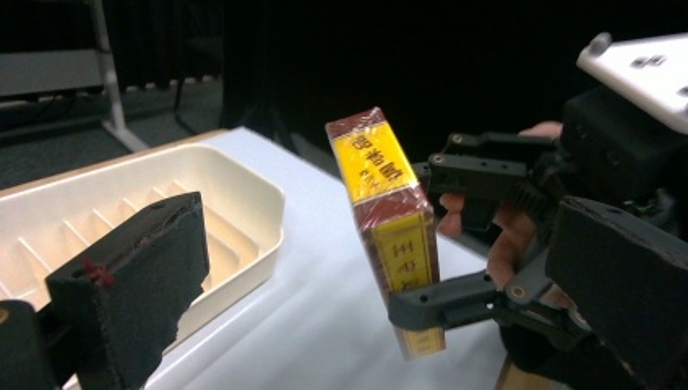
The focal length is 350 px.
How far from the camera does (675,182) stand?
138 mm

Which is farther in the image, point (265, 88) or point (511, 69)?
point (265, 88)

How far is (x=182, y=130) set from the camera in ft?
5.979

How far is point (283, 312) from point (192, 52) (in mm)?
1676

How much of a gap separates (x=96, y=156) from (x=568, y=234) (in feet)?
6.044

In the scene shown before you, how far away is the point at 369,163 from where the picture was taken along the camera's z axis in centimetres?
12.6

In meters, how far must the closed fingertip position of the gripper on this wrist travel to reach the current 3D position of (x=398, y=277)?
0.029

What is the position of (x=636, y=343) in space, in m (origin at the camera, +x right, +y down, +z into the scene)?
(0.054, 0.027, 0.065)

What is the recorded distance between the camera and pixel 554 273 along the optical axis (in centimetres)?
8.6

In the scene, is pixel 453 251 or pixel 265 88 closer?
pixel 453 251

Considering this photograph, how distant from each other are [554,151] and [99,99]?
2354 mm

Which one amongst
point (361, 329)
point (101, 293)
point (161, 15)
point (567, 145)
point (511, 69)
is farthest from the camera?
point (161, 15)

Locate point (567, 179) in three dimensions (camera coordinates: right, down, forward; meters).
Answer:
(0.108, -0.008, 0.169)

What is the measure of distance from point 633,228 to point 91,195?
1.175 feet

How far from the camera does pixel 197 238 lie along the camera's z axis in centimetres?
8.4

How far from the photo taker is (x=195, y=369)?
271mm

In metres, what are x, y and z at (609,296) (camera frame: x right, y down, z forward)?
(0.053, 0.020, 0.070)

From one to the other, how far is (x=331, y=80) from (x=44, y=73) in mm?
1159

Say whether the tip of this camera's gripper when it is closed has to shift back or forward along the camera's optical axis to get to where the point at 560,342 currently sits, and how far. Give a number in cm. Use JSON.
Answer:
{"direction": "forward", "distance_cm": 2.1}

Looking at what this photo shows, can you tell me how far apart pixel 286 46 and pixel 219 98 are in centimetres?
105.0

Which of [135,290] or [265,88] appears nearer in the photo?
[135,290]

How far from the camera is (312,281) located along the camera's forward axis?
365 millimetres

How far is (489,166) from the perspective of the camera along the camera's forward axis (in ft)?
0.607

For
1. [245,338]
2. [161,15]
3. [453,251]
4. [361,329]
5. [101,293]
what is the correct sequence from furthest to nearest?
[161,15]
[453,251]
[361,329]
[245,338]
[101,293]

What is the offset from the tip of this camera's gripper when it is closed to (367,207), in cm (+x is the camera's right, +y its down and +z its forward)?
(-0.2, -0.4, -0.1)

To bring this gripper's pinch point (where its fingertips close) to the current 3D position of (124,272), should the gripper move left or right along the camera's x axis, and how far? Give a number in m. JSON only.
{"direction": "left", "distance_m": 0.047}

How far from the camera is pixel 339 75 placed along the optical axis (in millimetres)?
1211
